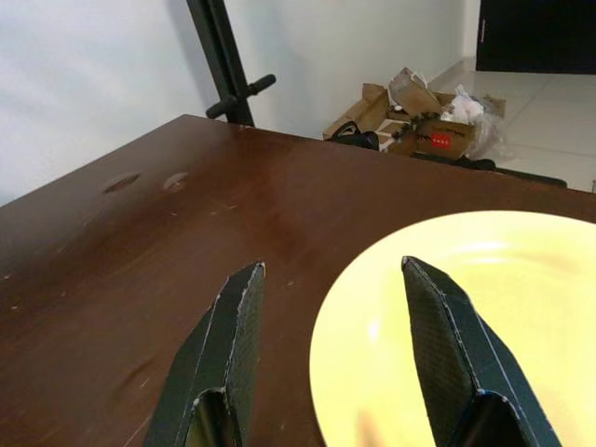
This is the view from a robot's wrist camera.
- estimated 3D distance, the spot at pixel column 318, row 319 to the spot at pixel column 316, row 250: 7.2 cm.
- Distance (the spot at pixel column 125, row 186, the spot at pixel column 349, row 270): 30.7 cm.
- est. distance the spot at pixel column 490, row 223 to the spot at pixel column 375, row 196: 9.4 cm.
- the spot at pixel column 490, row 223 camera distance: 22.6 cm.
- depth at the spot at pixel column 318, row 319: 19.7 cm.
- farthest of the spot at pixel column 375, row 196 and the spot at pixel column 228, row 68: The spot at pixel column 228, row 68.
